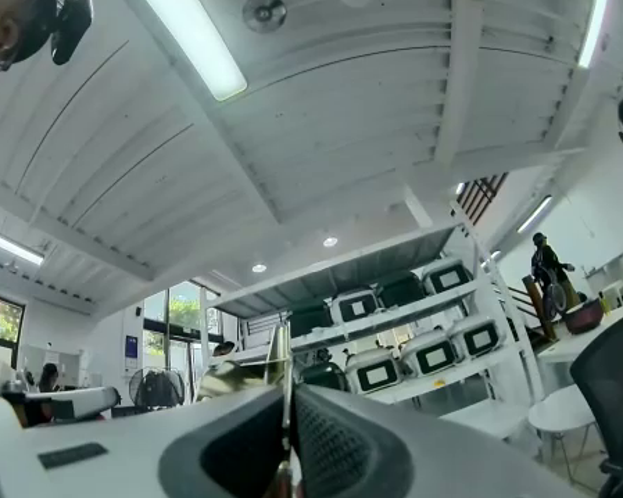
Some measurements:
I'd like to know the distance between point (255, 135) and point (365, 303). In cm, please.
The distance is about 150.9 cm.

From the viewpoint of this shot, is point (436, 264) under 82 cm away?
no

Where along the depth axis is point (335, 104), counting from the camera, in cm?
That's 152.2 cm.

